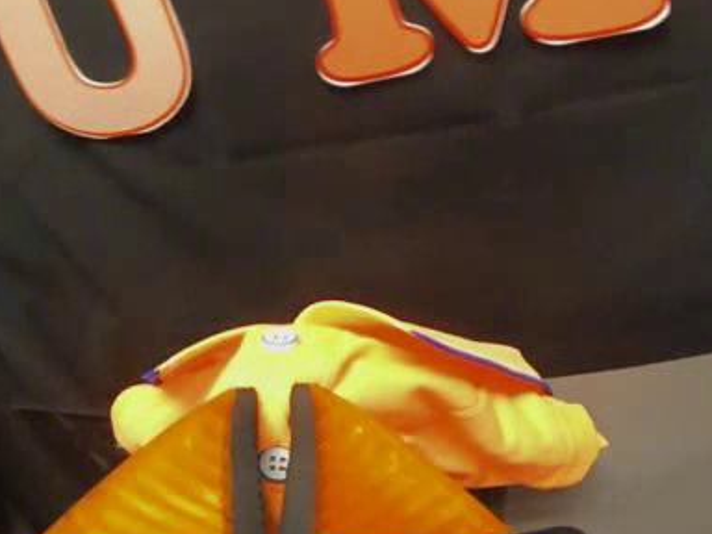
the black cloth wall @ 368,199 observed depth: 71 cm
